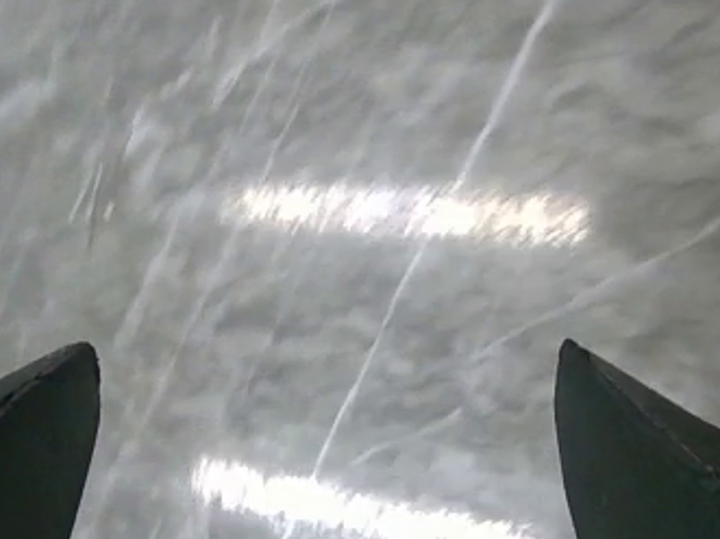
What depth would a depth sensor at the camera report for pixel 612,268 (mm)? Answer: Pixel 612,268 sits 275 millimeters from the camera.
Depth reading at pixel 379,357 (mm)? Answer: The z-distance from the camera to pixel 379,357 is 308 millimeters.
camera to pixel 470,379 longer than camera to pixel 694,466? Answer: Yes
